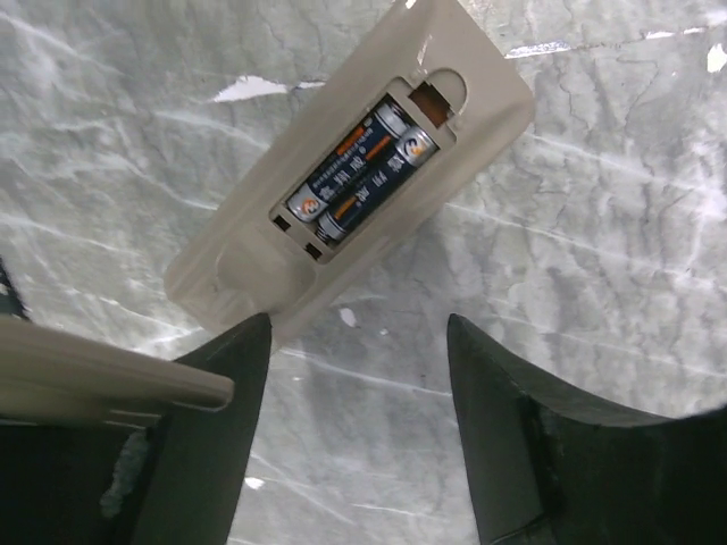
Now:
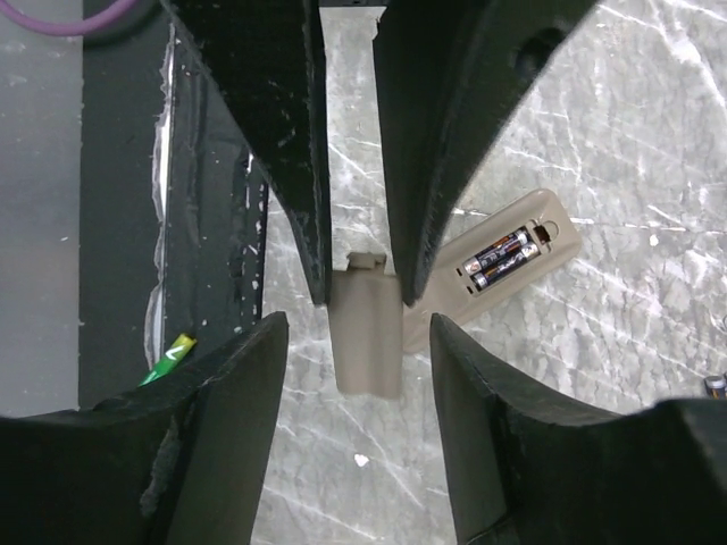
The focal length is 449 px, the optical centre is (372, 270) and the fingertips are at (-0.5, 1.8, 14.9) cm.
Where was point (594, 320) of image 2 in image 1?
[586, 248]
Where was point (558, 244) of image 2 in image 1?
[474, 117]
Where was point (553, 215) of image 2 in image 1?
[448, 52]
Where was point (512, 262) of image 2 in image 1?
[384, 179]
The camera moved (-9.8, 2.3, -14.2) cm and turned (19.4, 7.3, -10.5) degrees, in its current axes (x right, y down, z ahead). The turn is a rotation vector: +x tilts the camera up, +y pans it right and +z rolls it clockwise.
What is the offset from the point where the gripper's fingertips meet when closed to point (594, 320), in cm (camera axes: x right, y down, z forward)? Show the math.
Match in image 1: (586, 248)
Lens distortion: small
Without the rotation = (586, 248) rotated by (-19.4, -7.3, 10.5) degrees = (515, 436)
Disparity in y = 436 − 320 = 116 px
Pixels from centre = 436 − 270 = 166 px
Depth = (focal length × move down − pixels from centre × move ahead) ÷ disparity = (449 × 2.3 − 166 × (-14.2)) ÷ 116 = (1032.7 − (-2357.2)) ÷ 116 = 3389.9 ÷ 116 = 29.2 cm
Right of the camera ≈ 14.6 cm
Down from the camera ≈ 3.3 cm
From the fingertips = (right, down, depth) − fingertips = (14.6, 3.3, 29.2) − (-0.5, 1.8, 14.9) = (15.1, 1.5, 14.3) cm
Is that point where the fingertips would close? no
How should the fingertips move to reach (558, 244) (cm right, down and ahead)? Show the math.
Match in image 1: (474, 117)
Lens distortion: small
Without the rotation = (474, 117) rotated by (-19.4, -7.3, 10.5) degrees = (422, 290)
Disparity in x = 422 − 558 = -136 px
Pixels from centre = 422 − 372 = 50 px
Depth = (focal length × move right − pixels from centre × move ahead) ÷ disparity = (449 × (-9.8) − 50 × (-14.2)) ÷ (-136) = (-4400.2 − (-710)) ÷ (-136) = -3690.2 ÷ (-136) = 27.1 cm
Right of the camera = (x − centre x) × depth ÷ focal length = (558 − 372) × 27.1 ÷ 449 = 11.2 cm
Down from the camera = (y − centre y) × depth ÷ focal length = (244 − 270) × 27.1 ÷ 449 = -1.6 cm
From the fingertips = (right, down, depth) − fingertips = (11.2, -1.6, 27.1) − (-0.5, 1.8, 14.9) = (11.7, -3.4, 12.2) cm
Is that point where the fingertips would close? no
